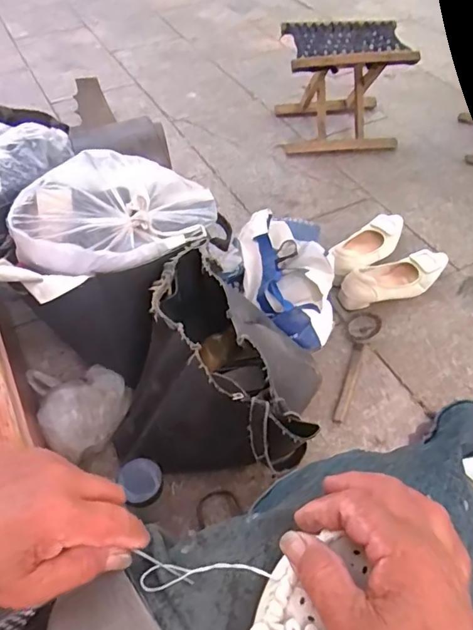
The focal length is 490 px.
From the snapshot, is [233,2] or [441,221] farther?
[233,2]

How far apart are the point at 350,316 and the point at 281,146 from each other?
551 mm

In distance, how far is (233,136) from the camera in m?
1.283

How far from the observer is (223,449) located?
24.27 inches

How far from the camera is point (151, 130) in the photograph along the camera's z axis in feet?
3.366

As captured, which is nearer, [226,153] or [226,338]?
[226,338]

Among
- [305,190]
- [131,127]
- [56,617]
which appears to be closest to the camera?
[56,617]

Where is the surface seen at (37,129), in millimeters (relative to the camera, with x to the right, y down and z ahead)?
(-320, -299, 785)

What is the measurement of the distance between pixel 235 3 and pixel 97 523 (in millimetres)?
1839

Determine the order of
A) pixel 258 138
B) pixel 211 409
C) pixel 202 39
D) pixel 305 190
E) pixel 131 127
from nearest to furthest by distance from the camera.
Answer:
pixel 211 409 < pixel 131 127 < pixel 305 190 < pixel 258 138 < pixel 202 39

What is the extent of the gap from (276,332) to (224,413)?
0.649 feet

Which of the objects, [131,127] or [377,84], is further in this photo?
[377,84]

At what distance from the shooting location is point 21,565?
0.247 m

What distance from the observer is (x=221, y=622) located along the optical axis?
26.4cm

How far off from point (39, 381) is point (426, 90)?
1.287 meters

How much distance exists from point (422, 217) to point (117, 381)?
2.495ft

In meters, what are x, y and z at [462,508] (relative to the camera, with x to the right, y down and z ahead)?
(0.136, 0.116, 0.292)

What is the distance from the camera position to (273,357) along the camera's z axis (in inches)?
25.50

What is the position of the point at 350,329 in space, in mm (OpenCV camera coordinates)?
(208, 26, 886)

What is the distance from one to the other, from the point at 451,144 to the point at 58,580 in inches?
51.75

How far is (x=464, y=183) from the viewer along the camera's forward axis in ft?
3.800

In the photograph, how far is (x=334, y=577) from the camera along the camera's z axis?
8.98 inches

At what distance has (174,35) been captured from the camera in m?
1.576
